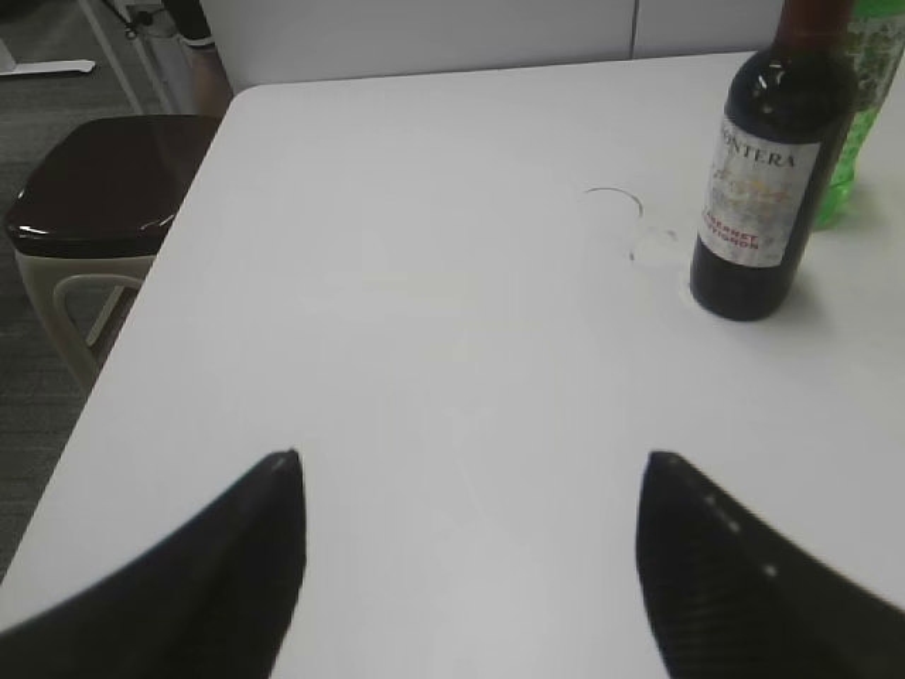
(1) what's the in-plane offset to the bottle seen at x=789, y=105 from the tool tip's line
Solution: Adjust 153 mm to the right and 52 mm up.
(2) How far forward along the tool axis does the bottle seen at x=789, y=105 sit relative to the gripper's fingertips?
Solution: 243 mm.
